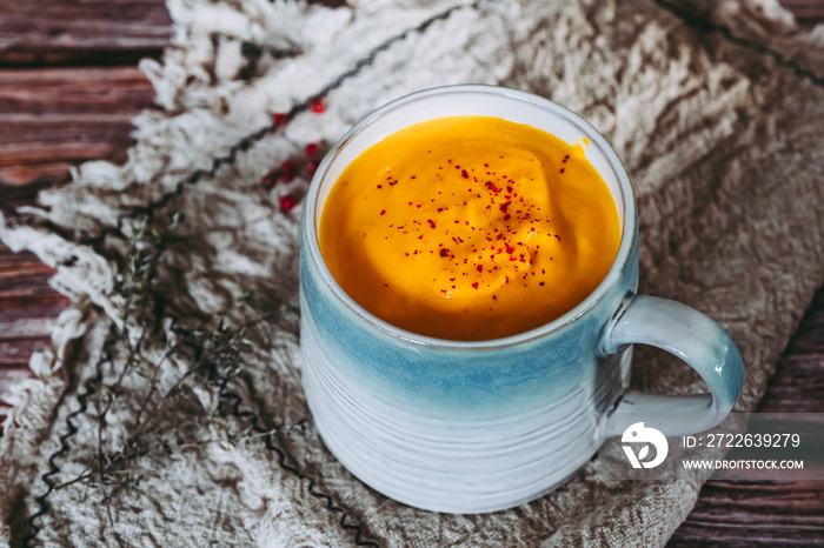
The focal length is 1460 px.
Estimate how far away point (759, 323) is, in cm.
48.0
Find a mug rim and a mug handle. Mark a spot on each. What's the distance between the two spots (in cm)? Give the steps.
Mug rim: at (489, 342), depth: about 37.4 cm
Mug handle: at (684, 346), depth: about 38.4 cm
Difference across the image: about 5.2 cm
Depth difference = 38.4 - 37.4 = 1.0 cm
Distance = sqrt(difference across the image^2 + depth difference^2) = sqrt(5.2^2 + 1.0^2) = 5.3 cm
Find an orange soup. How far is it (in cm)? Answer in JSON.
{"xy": [470, 227], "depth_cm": 40.4}
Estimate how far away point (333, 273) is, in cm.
40.2
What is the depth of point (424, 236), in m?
0.400
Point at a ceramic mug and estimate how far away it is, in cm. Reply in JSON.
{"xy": [498, 382], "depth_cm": 38.3}
